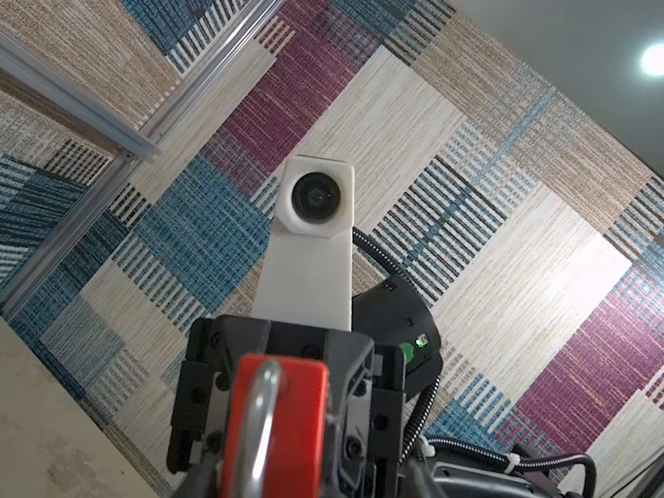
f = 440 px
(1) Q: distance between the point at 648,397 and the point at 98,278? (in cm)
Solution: 98.1
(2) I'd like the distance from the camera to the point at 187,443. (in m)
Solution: 0.191
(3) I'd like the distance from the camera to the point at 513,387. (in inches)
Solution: 29.9
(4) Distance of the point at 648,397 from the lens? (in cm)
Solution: 75.7
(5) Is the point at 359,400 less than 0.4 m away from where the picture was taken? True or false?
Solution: True.
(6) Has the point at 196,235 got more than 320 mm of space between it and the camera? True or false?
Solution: True.
